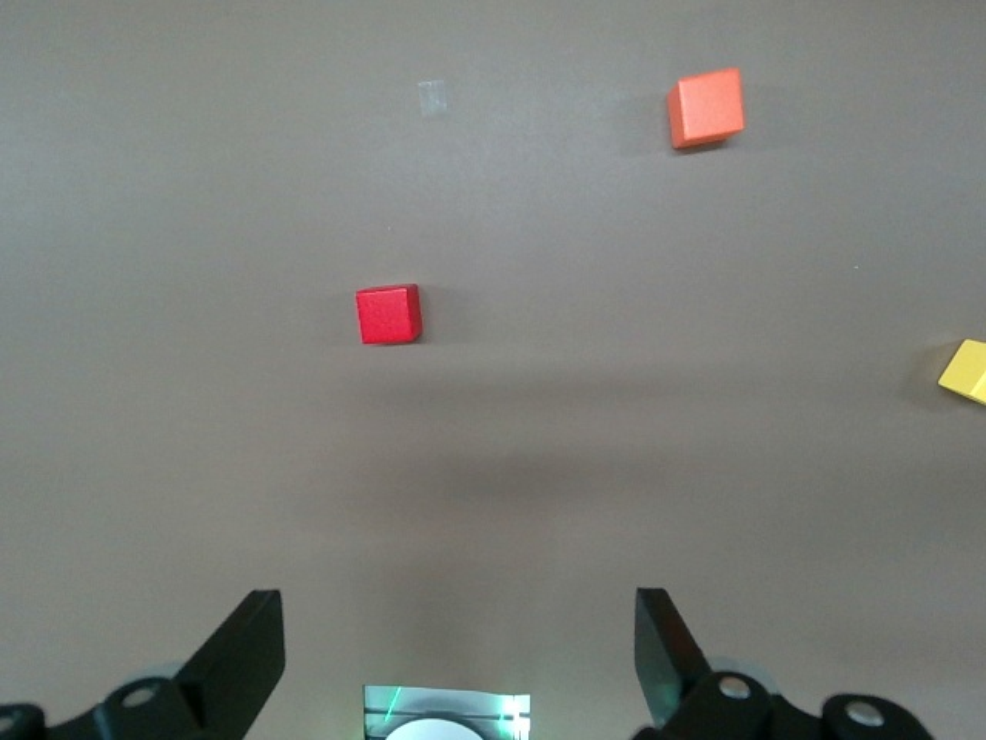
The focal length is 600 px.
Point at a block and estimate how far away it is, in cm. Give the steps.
Position in the image: (703, 100)
Endpoints: (670, 112), (741, 103)
Apparent size = √((741 − 670)² + (112 − 103)²) = 72 px
True size ≈ 5.8 cm
Depth = focal length × true size / apparent size = 600 × 5.8 / 72 = 48.3 cm
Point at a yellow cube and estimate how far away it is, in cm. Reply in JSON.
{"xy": [963, 376], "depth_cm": 55.1}
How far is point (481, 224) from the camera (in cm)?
57.4
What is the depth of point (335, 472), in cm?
64.7
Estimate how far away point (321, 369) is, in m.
0.621
